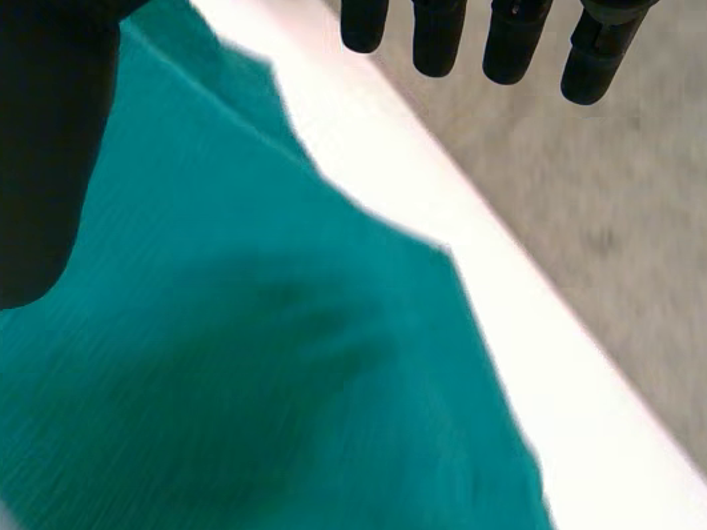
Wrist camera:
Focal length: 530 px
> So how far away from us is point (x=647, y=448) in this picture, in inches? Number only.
18.8
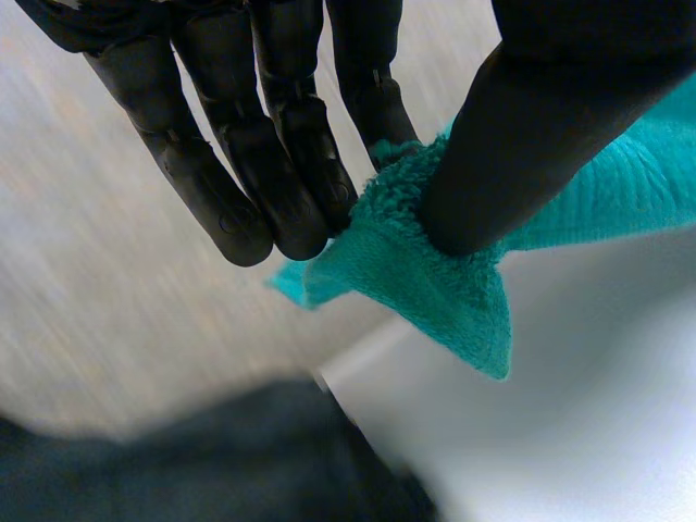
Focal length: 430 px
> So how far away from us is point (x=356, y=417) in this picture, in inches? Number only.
17.0
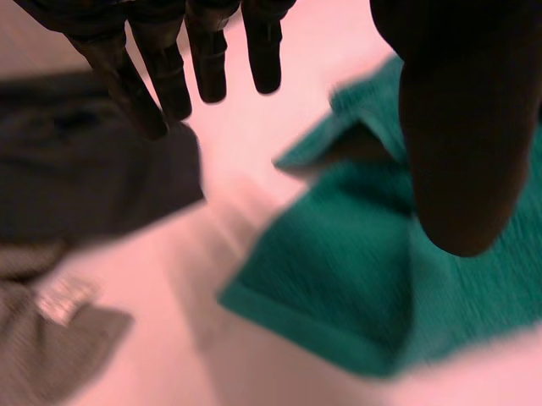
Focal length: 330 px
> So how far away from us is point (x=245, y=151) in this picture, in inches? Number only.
12.7
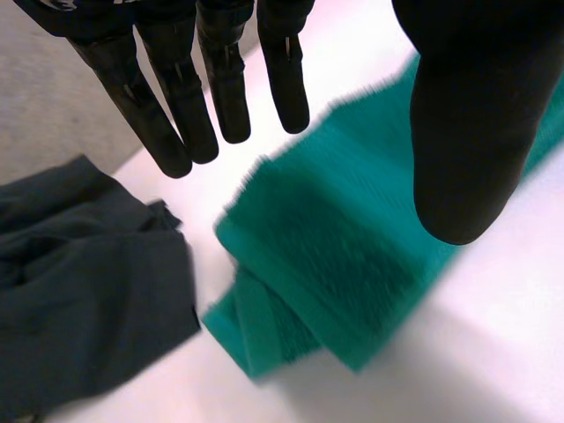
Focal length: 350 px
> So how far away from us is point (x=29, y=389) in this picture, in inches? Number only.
9.1
